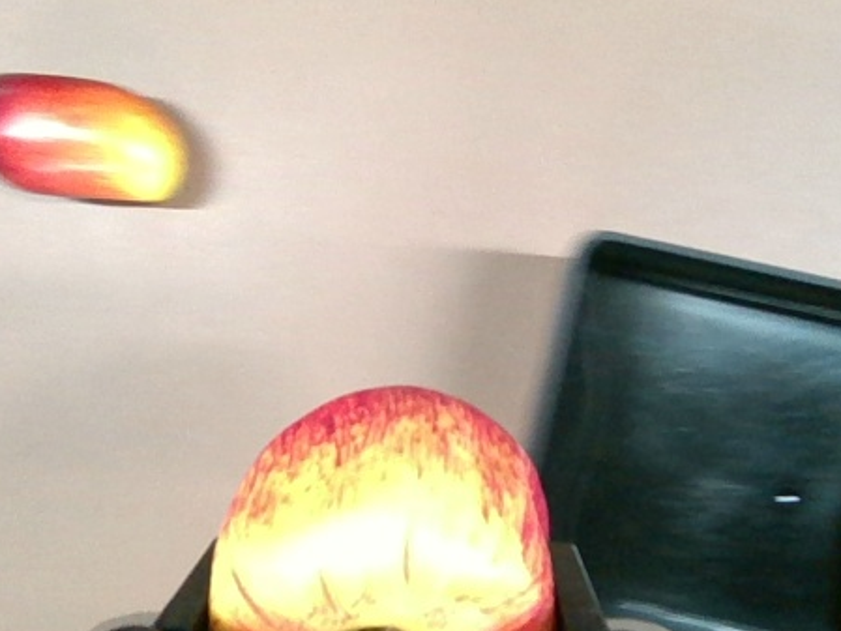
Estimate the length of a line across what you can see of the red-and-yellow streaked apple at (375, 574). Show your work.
Real size ≈ 6.1 cm
Edge pixels: (210, 574), (553, 574)
Size in pixels = 553 - 210 = 343 px
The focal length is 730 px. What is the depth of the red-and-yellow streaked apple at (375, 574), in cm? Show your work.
Depth = focal length × real size / size in pixels = 730 × 6.1 / 343 = 13.0 cm
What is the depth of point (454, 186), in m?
0.41
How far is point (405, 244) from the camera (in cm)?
41.3
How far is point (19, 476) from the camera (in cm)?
43.9
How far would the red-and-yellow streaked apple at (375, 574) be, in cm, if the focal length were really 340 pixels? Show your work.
Depth = focal length × real size / size in pixels = 340 × 6.1 / 343 = 6.0 cm
